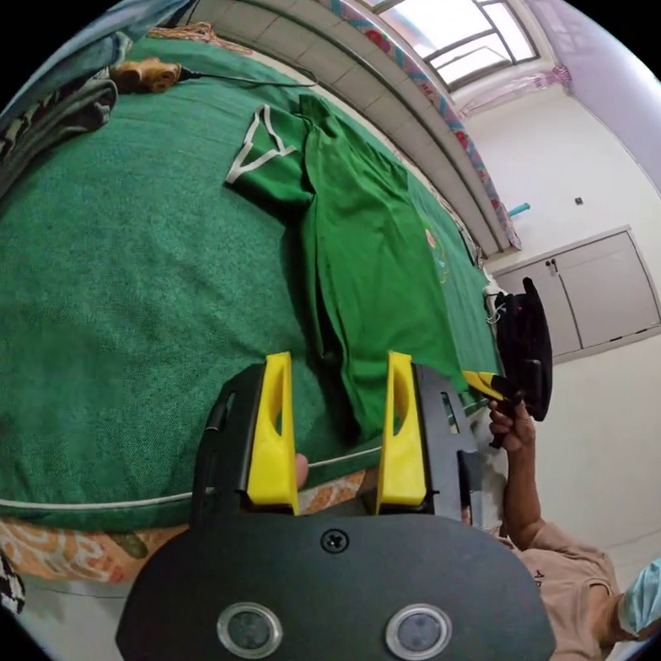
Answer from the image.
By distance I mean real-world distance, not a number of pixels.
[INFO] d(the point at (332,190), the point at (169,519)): 40.3 centimetres
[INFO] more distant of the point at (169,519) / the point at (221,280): the point at (221,280)
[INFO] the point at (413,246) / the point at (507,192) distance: 351.0 centimetres
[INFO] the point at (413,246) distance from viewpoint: 51.9 centimetres
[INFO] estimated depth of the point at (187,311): 16.4 centimetres
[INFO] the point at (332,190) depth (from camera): 31.9 centimetres
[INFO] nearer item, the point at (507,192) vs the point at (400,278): the point at (400,278)
